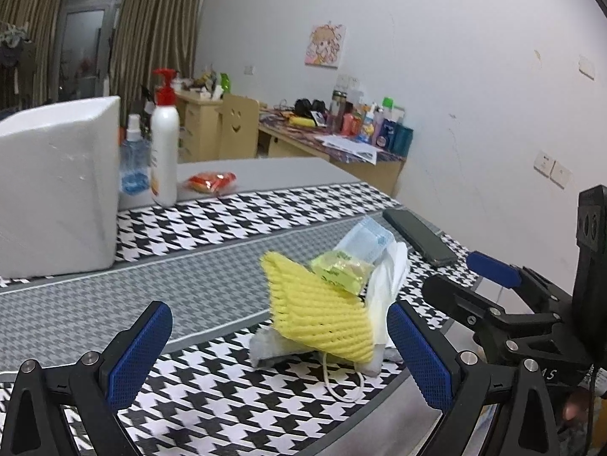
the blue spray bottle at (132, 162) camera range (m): 0.357
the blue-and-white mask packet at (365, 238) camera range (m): 0.257
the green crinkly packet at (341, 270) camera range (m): 0.197
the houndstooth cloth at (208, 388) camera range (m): 0.161
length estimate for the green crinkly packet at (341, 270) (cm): 4.7
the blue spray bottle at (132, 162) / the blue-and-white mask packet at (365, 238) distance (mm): 353
